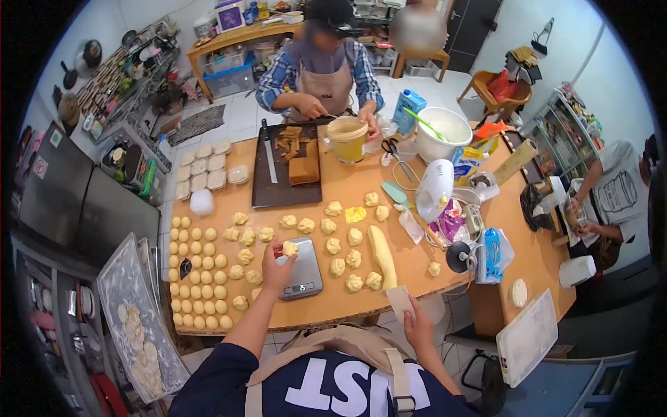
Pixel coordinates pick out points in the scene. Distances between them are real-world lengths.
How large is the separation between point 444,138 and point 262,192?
69.2cm

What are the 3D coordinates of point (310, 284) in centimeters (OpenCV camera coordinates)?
(-8.0, 19.5, 58.6)

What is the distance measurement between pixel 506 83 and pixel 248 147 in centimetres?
259.5

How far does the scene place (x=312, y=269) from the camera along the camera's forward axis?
1.976ft

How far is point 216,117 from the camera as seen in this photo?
1.770 metres

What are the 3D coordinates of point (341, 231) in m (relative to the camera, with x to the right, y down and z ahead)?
(0.010, 0.047, 0.660)

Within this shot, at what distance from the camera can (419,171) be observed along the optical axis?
756 millimetres

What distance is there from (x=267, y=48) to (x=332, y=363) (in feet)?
7.942

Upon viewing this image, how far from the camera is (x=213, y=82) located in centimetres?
167.5

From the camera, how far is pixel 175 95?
1.727 metres

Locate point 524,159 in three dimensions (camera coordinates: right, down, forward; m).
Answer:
(0.647, -0.198, 0.512)

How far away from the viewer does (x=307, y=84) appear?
753 millimetres

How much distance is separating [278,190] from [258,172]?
112 millimetres

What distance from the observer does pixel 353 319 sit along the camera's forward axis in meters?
1.234

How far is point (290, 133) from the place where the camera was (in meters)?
0.782

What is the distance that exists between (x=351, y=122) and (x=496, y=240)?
63.9cm

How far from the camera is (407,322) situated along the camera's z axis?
1.507 feet

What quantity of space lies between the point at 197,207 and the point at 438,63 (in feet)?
10.712
